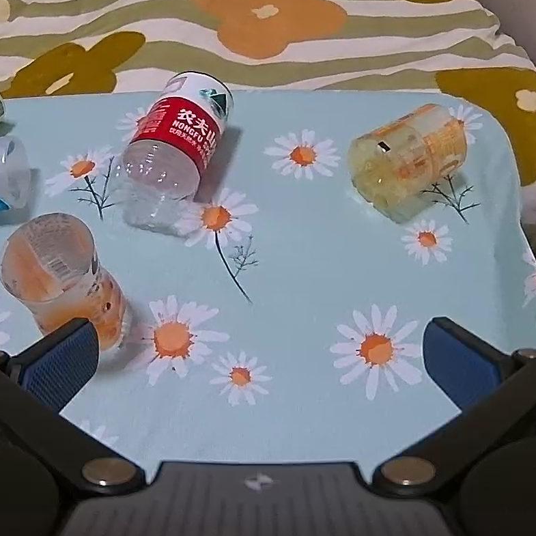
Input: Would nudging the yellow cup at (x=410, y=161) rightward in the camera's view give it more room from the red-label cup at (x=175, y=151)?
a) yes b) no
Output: a
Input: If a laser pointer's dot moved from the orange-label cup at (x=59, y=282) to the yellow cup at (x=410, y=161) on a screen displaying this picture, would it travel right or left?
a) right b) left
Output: a
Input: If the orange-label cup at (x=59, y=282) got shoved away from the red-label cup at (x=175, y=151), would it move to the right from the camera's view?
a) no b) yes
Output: a
